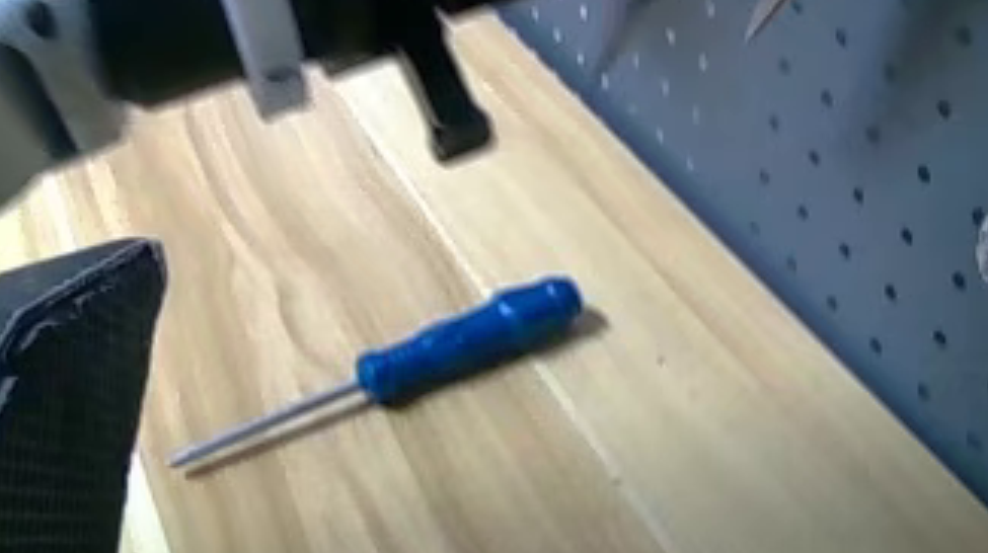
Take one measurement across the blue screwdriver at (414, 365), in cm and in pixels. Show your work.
Real size ≈ 15.2 cm
Edge pixels: (178, 466), (578, 295)
Apparent size = √((578 - 178)² + (466 - 295)²) = 435 px
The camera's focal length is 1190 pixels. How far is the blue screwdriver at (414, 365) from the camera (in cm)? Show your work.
Depth = focal length · real size / apparent size = 1190 · 15.2 / 435 = 41.6 cm
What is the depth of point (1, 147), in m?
0.224
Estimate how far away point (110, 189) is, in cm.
51.8
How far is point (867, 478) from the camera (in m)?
0.378
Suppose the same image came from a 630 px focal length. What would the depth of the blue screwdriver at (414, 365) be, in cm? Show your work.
Depth = focal length · real size / apparent size = 630 · 15.2 / 435 = 22.0 cm
